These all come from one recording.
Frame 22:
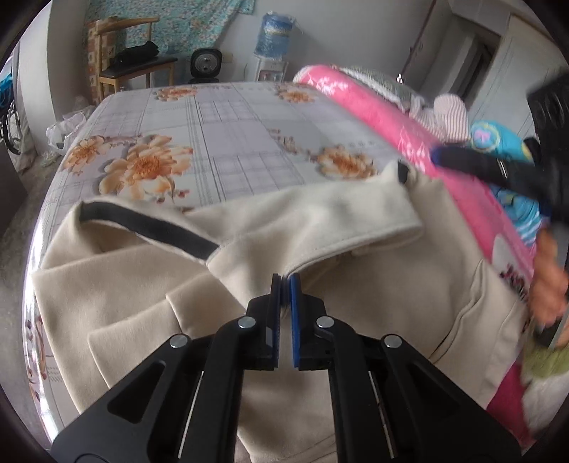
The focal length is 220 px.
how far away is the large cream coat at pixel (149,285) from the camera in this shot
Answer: 12.5 cm
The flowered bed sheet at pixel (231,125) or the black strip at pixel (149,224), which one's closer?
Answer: the black strip
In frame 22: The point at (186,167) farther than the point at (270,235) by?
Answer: 7.6 cm
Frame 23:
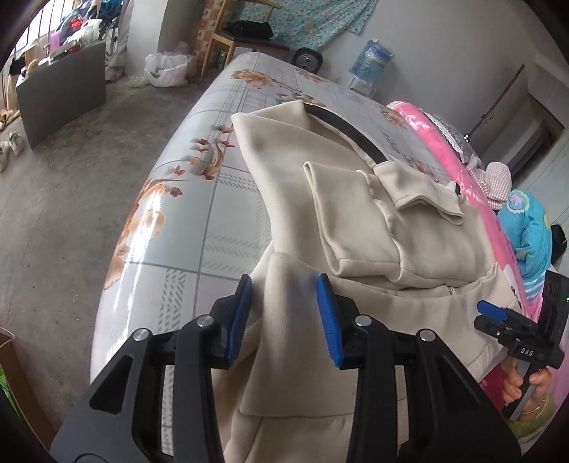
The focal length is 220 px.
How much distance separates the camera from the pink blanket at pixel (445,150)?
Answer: 55.4 cm
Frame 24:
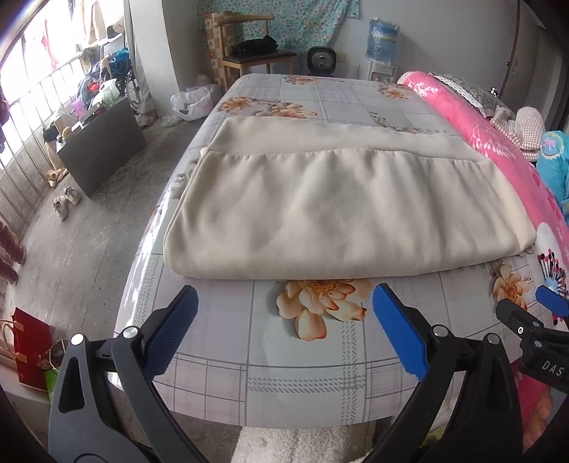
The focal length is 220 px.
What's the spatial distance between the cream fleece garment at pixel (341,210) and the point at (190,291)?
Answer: 15.8 cm
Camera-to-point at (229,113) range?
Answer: 39.4 cm
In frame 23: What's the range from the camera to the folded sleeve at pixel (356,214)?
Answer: 18.0 cm
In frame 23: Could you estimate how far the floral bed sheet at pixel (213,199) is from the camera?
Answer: 15.8 cm
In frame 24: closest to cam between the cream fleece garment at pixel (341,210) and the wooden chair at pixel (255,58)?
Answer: the cream fleece garment
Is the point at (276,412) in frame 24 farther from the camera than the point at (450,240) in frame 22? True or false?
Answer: false
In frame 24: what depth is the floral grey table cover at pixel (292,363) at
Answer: 15.8 cm
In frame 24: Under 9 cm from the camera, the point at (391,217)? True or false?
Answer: false
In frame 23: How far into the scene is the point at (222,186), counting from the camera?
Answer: 16.7 cm
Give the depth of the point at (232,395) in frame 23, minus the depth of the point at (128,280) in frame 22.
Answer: -3.4 cm
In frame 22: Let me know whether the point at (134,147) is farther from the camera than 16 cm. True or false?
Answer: true
